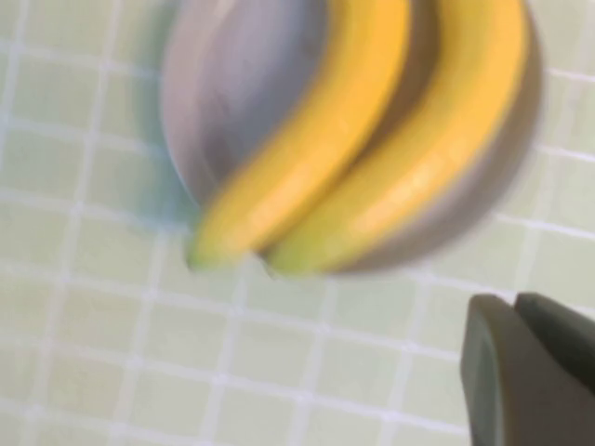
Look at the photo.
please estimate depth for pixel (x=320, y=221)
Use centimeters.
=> 25.2 centimeters.
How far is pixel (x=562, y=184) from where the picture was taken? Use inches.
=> 12.5 inches.
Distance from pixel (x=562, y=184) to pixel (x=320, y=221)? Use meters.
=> 0.155 meters.
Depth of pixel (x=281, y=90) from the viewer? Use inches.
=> 12.0 inches.
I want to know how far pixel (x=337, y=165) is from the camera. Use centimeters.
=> 25.7 centimeters.
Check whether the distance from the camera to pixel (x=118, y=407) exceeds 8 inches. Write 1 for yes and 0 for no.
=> 1
